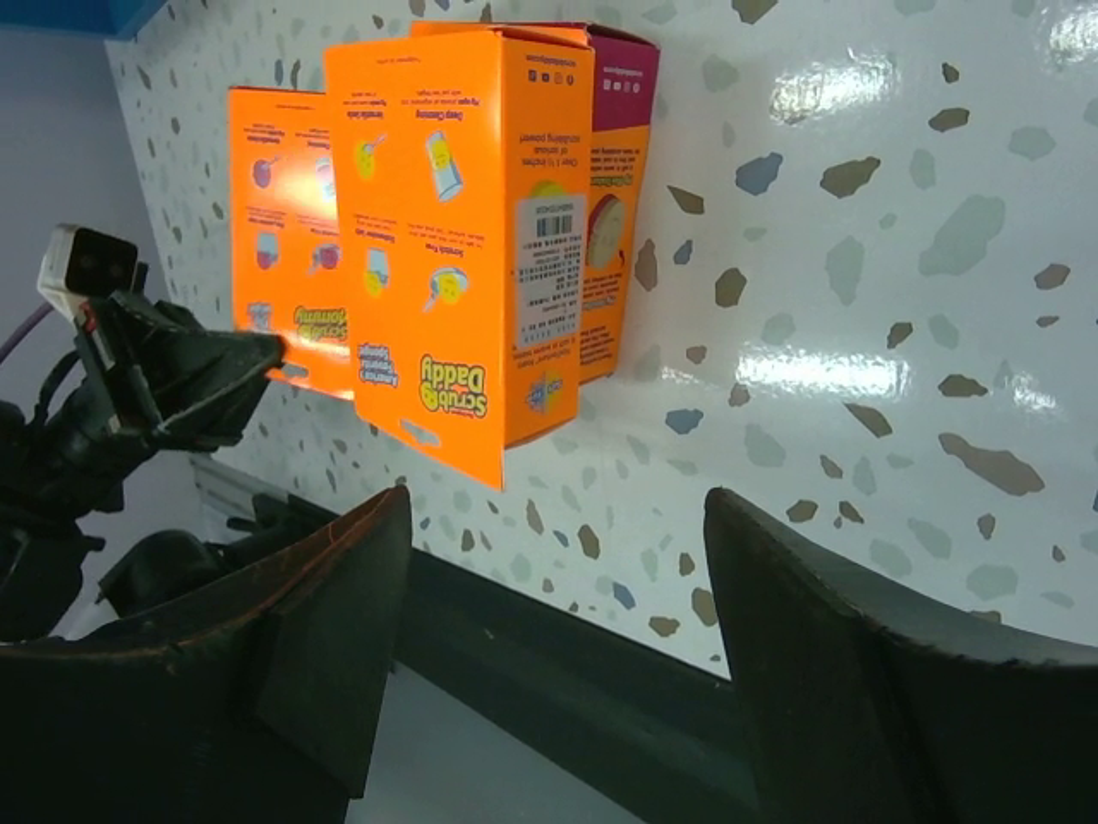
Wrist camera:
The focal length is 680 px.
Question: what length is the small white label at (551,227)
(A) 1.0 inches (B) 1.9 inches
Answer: (B)

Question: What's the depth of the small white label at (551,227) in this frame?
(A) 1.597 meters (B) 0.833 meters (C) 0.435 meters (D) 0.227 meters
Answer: (D)

